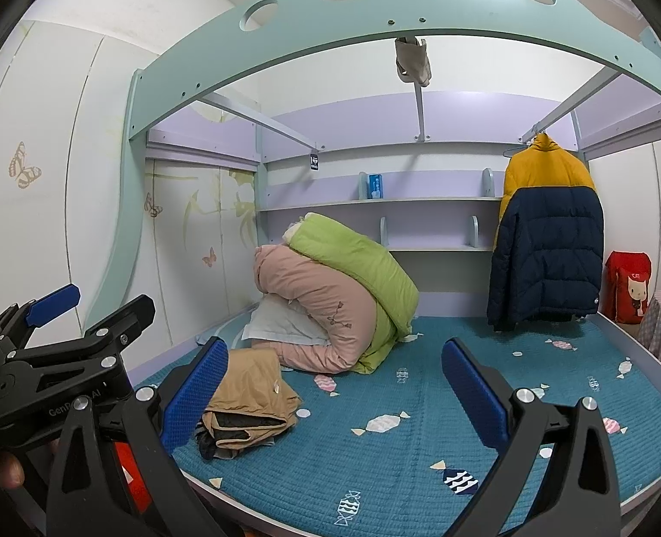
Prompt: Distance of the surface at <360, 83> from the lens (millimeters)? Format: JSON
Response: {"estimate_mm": 1215}

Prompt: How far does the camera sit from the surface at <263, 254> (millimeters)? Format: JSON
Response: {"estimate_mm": 987}

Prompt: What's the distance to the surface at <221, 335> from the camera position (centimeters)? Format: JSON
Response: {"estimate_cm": 103.7}

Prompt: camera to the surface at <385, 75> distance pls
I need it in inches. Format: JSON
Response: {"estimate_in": 45.8}

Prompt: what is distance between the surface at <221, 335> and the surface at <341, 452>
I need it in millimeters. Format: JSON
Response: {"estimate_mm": 745}

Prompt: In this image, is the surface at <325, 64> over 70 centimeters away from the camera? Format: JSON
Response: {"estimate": true}

